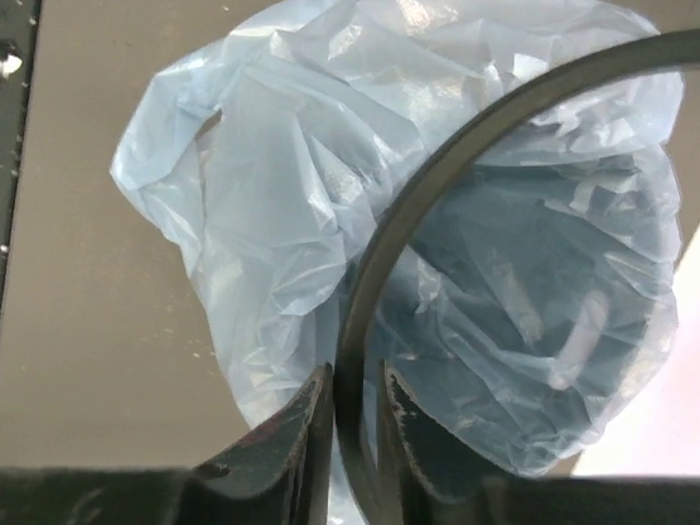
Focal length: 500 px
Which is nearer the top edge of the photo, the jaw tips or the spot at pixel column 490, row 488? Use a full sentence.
The jaw tips are closer to the top edge than the spot at pixel column 490, row 488.
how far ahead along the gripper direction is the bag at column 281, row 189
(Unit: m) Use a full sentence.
Counting only the direction the gripper points, the bag at column 281, row 189 is ahead of the jaw tips by 0.053 m.
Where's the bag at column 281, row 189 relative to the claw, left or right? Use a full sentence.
The lateral correction needed for the bag at column 281, row 189 is to the left.
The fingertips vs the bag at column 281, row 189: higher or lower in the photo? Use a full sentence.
In the photo, the fingertips appear lower than the bag at column 281, row 189.
